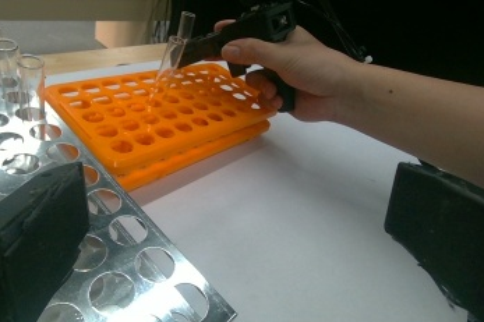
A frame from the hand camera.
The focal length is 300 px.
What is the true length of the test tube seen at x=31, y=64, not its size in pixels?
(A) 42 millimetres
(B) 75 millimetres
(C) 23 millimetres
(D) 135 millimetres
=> A
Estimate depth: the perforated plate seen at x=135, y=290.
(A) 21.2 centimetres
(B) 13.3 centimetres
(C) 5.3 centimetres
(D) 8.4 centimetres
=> B
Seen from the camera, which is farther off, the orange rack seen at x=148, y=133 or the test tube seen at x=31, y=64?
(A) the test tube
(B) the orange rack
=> B
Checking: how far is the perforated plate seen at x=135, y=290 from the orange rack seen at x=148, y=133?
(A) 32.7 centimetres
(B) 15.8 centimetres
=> B
